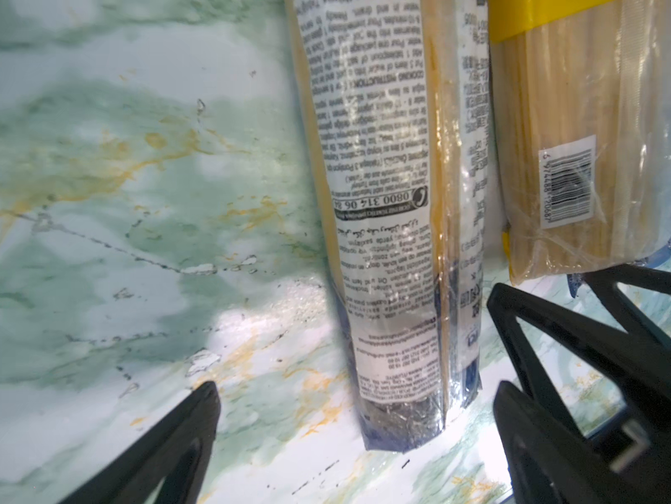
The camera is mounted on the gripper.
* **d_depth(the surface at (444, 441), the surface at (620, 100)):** 0.10 m.
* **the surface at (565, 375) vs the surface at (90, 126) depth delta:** 0.17 m.
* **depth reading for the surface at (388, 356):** 0.12 m.
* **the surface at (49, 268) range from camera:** 0.09 m.
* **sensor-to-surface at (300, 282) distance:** 0.13 m.
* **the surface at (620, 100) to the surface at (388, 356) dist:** 0.14 m.
